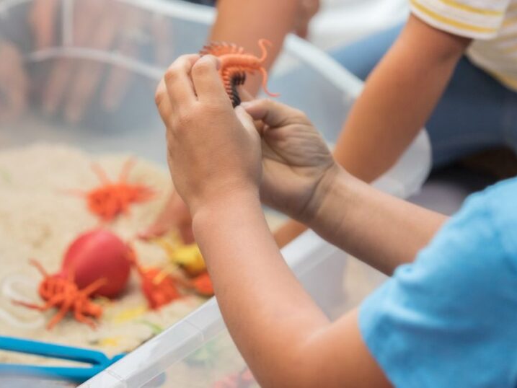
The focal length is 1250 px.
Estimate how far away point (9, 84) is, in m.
1.265
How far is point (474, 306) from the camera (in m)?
0.634
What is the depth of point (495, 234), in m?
0.633
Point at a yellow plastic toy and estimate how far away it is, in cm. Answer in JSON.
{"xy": [184, 256], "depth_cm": 102.2}
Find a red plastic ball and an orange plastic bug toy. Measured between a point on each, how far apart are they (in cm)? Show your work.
Red plastic ball: at (98, 262), depth ≈ 98.6 cm
Orange plastic bug toy: at (65, 298), depth ≈ 96.7 cm
Gap in the image plane ≈ 3.6 cm
Depth gap = 98.6 − 96.7 = 1.9 cm
Distance = √(gap in the image plane² + depth gap²) = √(3.6² + 1.9²) = 4.1 cm
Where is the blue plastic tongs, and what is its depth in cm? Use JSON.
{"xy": [27, 349], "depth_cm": 89.2}
